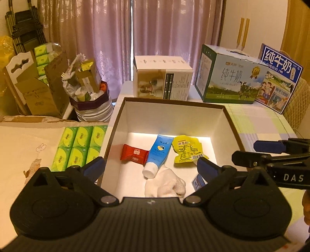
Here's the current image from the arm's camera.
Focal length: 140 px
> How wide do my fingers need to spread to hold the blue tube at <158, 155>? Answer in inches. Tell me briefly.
About 1.6 in across.
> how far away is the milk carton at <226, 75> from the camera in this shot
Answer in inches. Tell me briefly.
I'd say 17.5 in.
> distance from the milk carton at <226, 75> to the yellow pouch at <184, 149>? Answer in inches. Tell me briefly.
Best guess: 12.4 in.
